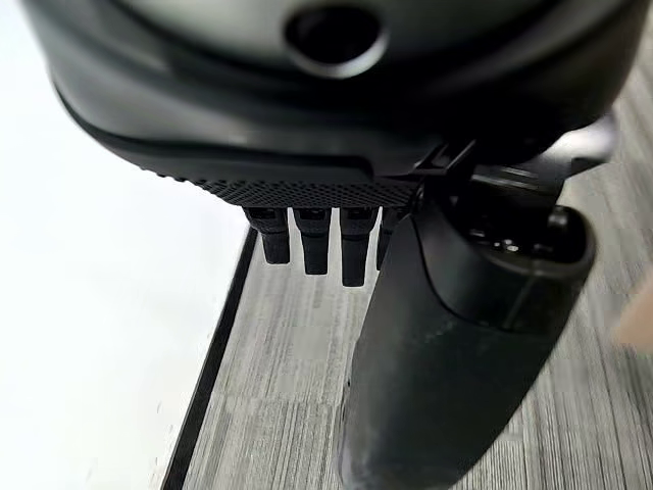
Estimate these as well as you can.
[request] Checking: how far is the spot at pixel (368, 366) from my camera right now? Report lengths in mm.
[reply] 66 millimeters
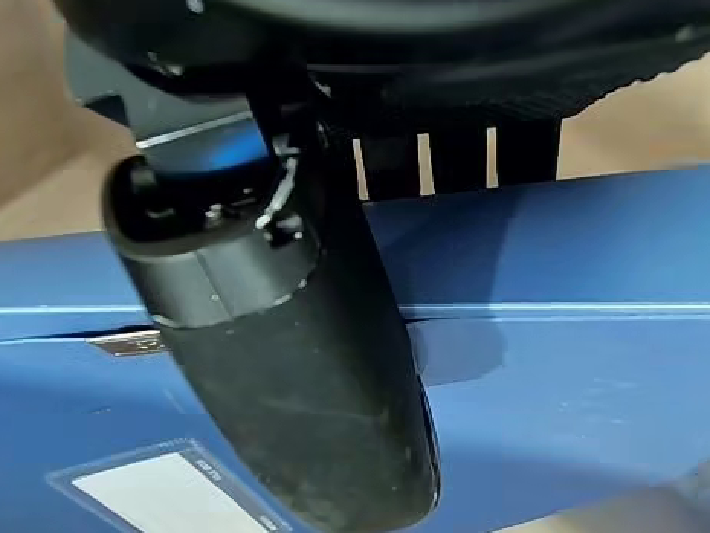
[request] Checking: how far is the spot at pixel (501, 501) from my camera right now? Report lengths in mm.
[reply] 176 millimeters
